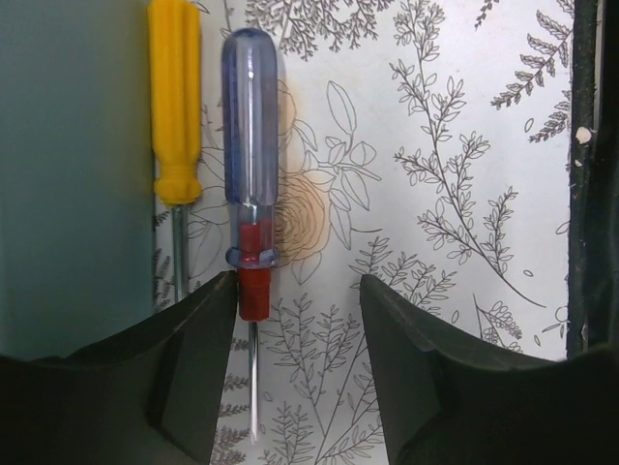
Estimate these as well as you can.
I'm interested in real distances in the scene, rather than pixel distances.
Q1. Please estimate how far the spot at (590, 203) lies from the spot at (529, 138).
A1. I get 4.0 centimeters.

Q2. How far does the spot at (590, 203) lie from the point of view of this shot?
A2. The depth is 15.1 centimeters.

Q3. How do the spot at (255, 296) and the spot at (427, 432) compare, which is closer to the camera?
A3. It looks like the spot at (427, 432) is nearer.

Q4. The spot at (312, 177) is how far from the camera?
A4. I'd say 14.7 centimeters.

Q5. Could you work out the distance between the spot at (233, 255) and the spot at (427, 432)?
A5. Estimated: 8.7 centimeters.

Q6. Distance of the spot at (233, 255) from the lens?
A6. Estimated at 13.8 centimeters.

Q7. distance from camera to the spot at (529, 138)?
A7. I'd estimate 14.1 centimeters.

